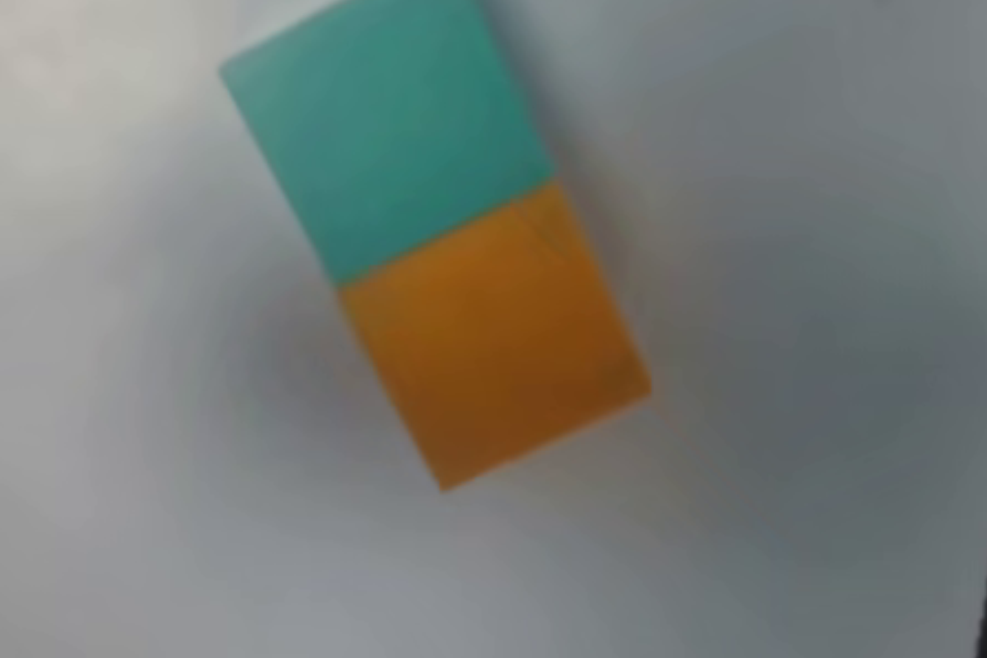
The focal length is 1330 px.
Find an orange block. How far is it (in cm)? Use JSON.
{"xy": [497, 341], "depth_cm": 21.7}
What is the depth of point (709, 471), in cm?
26.1
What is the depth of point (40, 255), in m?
0.244
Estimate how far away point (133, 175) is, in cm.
24.2
